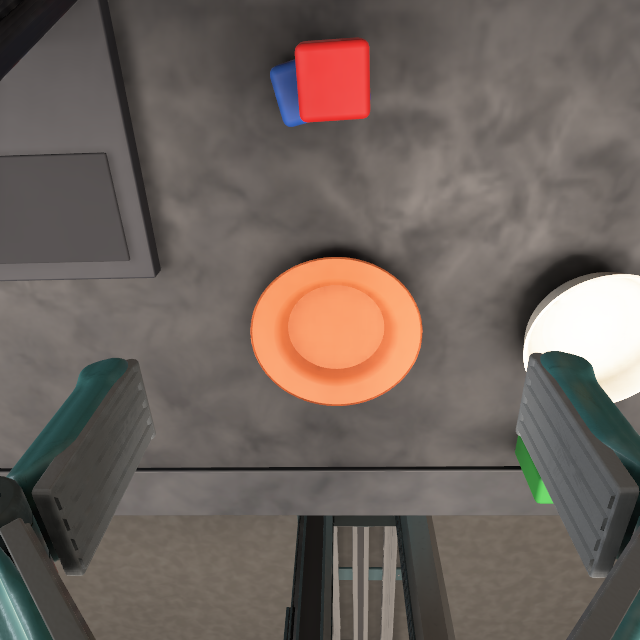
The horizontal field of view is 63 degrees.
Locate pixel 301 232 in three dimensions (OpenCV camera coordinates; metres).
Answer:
(-0.013, -0.063, 0.374)

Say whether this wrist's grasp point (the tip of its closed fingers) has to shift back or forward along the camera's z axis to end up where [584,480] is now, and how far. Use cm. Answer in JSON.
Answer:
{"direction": "back", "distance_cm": 3.5}

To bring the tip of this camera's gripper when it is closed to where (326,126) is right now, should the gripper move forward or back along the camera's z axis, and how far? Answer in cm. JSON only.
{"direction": "forward", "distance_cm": 20.3}

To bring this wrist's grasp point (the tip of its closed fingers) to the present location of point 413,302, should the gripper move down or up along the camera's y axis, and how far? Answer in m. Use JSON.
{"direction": "up", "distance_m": 0.032}

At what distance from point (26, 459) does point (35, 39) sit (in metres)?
0.215

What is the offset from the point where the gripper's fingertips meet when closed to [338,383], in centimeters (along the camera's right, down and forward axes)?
(1.2, 3.2, 28.4)

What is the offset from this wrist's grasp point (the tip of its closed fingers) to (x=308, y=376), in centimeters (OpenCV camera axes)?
(-1.2, 2.6, 28.2)

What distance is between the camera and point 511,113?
331mm

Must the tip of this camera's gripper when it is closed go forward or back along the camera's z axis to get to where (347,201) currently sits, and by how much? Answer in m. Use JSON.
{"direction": "forward", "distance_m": 0.227}

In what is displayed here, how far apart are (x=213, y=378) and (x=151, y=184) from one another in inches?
6.50

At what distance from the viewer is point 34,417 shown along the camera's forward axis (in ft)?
1.524

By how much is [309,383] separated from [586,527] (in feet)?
1.064

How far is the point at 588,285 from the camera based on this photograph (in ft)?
1.237

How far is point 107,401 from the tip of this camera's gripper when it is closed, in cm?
5.4

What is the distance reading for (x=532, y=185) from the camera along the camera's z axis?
13.87 inches

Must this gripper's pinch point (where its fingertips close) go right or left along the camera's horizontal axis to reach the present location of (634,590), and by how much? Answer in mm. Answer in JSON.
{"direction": "right", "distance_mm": 41}

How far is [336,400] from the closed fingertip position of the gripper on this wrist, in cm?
29.2

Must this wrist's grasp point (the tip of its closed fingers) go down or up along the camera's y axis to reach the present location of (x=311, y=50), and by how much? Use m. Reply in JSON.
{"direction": "up", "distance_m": 0.154}

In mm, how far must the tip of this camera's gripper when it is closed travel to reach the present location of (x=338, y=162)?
248

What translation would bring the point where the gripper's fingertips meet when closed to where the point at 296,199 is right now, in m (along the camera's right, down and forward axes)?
(-0.020, -0.103, 0.227)
